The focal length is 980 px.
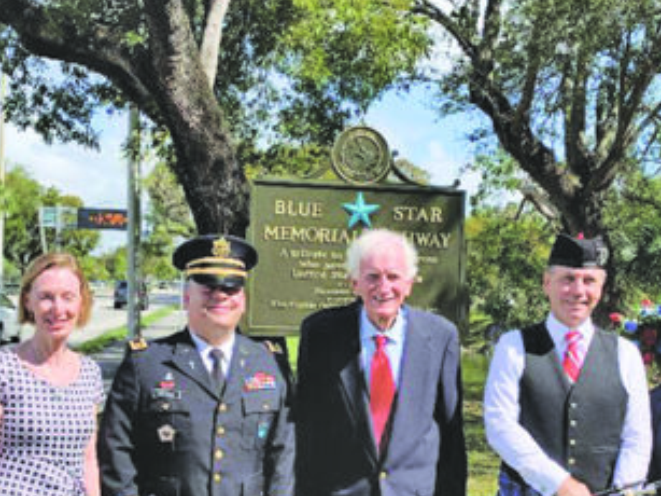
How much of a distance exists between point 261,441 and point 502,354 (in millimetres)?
928

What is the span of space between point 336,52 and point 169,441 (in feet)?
38.0

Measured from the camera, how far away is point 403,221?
6.32 metres

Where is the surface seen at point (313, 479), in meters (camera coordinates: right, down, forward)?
(-0.06, 0.86, 3.60)

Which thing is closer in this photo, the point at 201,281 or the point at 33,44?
the point at 201,281

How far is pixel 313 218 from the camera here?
6317 mm

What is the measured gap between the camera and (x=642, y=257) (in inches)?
685

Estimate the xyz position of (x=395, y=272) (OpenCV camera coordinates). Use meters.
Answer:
(0.24, 0.09, 3.55)

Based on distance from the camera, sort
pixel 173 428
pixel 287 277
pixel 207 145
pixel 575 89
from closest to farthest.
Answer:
pixel 173 428 → pixel 287 277 → pixel 207 145 → pixel 575 89

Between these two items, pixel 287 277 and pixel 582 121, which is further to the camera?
pixel 582 121

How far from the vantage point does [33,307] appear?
3236 millimetres

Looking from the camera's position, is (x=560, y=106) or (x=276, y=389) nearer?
(x=276, y=389)

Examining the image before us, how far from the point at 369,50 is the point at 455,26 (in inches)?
55.7

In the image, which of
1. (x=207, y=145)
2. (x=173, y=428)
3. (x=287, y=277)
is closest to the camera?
(x=173, y=428)

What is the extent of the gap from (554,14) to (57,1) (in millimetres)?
5939

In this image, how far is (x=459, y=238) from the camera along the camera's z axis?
641 centimetres

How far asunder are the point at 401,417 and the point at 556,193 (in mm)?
12366

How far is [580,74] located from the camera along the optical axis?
574 inches

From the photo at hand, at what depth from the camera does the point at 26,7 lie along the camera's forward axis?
36.5 ft

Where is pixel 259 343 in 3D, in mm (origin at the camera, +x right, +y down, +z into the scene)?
(-268, 366, 3736)

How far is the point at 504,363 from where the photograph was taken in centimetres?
341

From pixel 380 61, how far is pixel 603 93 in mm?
4090

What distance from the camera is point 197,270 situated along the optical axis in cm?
352
